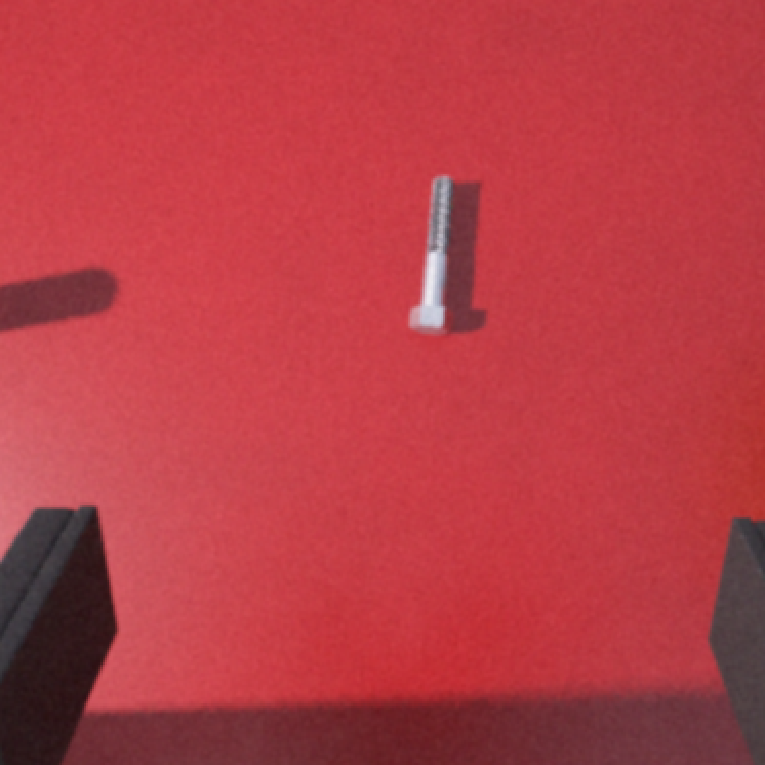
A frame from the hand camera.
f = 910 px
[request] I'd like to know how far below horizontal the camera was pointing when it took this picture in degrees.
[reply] 79°
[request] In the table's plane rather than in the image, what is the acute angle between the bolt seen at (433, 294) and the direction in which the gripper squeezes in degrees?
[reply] 86°
